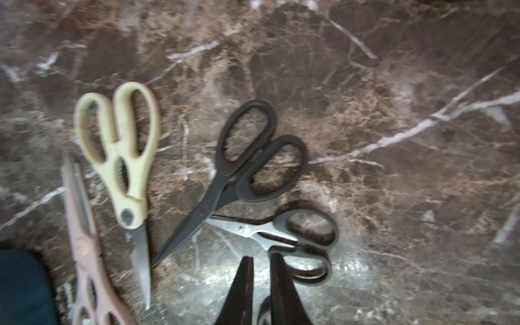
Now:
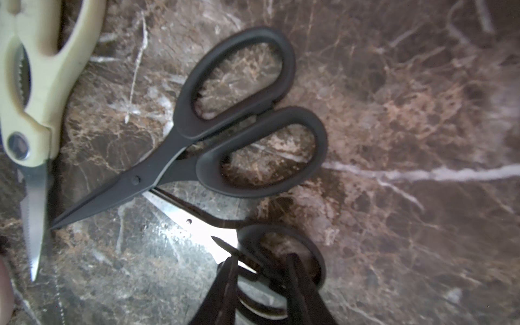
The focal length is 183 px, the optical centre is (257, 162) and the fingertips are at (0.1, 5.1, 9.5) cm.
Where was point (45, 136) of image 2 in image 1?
[141, 205]
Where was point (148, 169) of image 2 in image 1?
[207, 204]
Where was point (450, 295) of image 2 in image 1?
[427, 217]
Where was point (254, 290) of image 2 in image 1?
[296, 259]
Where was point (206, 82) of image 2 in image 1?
[227, 140]
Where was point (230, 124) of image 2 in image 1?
[248, 158]
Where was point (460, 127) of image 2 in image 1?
[382, 111]
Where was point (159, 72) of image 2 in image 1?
[199, 144]
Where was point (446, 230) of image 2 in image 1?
[403, 174]
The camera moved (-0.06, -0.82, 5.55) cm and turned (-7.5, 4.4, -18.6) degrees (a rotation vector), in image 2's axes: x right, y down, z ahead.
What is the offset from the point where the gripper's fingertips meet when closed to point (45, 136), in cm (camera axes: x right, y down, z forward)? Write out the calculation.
Match in image 1: (141, 205)
Lens distortion: small
With the camera's turn undone = (141, 205) rotated by (7.5, -4.4, 18.6) degrees = (117, 139)
Disparity in x = 117 − 45 = 72 px
Pixels from centre = 117 − 257 = -140 px
Depth = (focal length × move right − pixels from centre × move ahead) ÷ disparity = (183 × (-0.06) − (-140) × 5.55) ÷ 72 = (-10.98 − (-777)) ÷ 72 = 766.02 ÷ 72 = 10.6 cm
Right of the camera ≈ -12.4 cm
Down from the camera ≈ -1.4 cm
From the fingertips = (right, down, depth) − fingertips = (-12.4, -1.4, 10.6) − (0.1, 5.1, 9.5) = (-12.5, -6.5, 1.1) cm
If I closed now, would that point be between the fingertips? no
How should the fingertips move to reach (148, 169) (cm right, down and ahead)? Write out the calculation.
Match in image 1: (207, 204)
Lens distortion: small
With the camera's turn undone = (207, 204) rotated by (7.5, -4.4, 18.6) degrees = (185, 160)
Disparity in x = 185 − 148 = 37 px
Pixels from centre = 185 − 257 = -72 px
Depth = (focal length × move right − pixels from centre × move ahead) ÷ disparity = (183 × (-0.06) − (-72) × 5.55) ÷ 37 = (-10.98 − (-399.6)) ÷ 37 = 388.62 ÷ 37 = 10.5 cm
Right of the camera = (x − centre x) × depth ÷ focal length = (148 − 257) × 10.5 ÷ 183 = -6.3 cm
Down from the camera = (y − centre y) × depth ÷ focal length = (169 − 162) × 10.5 ÷ 183 = 0.4 cm
From the fingertips = (right, down, depth) − fingertips = (-6.3, 0.4, 10.5) − (0.1, 5.1, 9.5) = (-6.4, -4.7, 1.0) cm
If I closed now, would that point be between the fingertips? no
